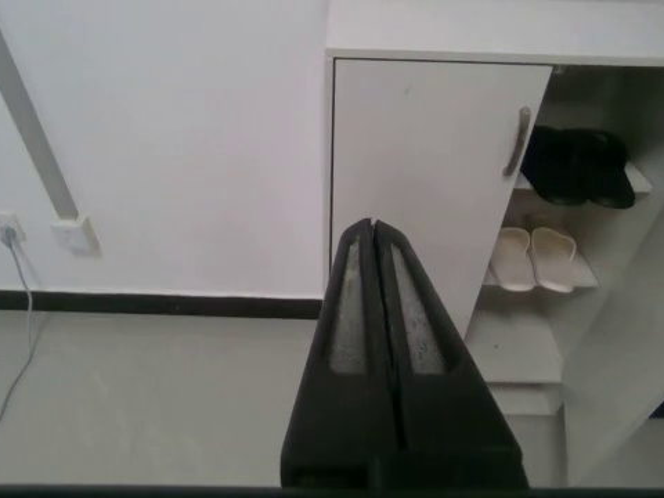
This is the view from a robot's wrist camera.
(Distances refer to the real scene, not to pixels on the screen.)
<question>Work out how far pixel column 595, row 101 is from pixel column 536, row 296.</question>
<answer>45.0 cm</answer>
<question>Range to pixel column 195, row 347?</question>
<answer>109.9 cm</answer>
<question>Pixel column 4, row 459 is how far from the camera?</question>
<answer>91.3 cm</answer>
<question>Tell me the distance from the viewpoint to pixel column 347, row 42.</question>
<answer>48.7 cm</answer>
<question>Of pixel column 595, row 101 and pixel column 536, row 296, which is a longer way from the camera?</question>
<answer>Pixel column 536, row 296</answer>
